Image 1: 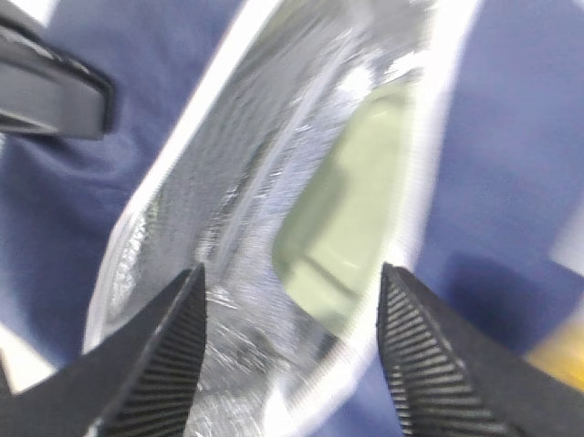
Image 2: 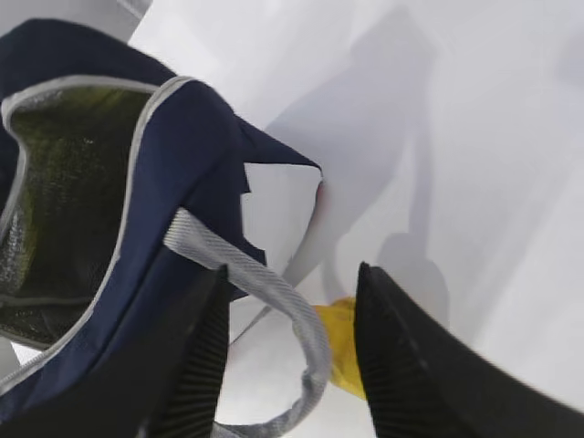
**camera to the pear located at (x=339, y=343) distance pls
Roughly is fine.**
I'd estimate 28cm.

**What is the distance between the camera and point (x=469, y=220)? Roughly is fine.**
Roughly 32cm.

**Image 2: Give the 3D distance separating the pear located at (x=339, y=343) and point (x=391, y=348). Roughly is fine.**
I get 20cm.

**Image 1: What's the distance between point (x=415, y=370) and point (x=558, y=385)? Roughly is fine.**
Around 3cm, point to point.

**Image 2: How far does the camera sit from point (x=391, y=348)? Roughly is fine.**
Maybe 9cm.

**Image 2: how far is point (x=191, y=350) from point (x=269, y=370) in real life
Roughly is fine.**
approx 30cm

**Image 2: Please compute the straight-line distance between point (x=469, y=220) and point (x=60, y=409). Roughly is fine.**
That's roughly 31cm.

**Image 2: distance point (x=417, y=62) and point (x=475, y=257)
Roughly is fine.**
Around 18cm, point to point.

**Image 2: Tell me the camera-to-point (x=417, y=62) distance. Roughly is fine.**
Roughly 39cm from the viewpoint.

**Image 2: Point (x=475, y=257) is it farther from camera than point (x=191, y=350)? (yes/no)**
Yes.

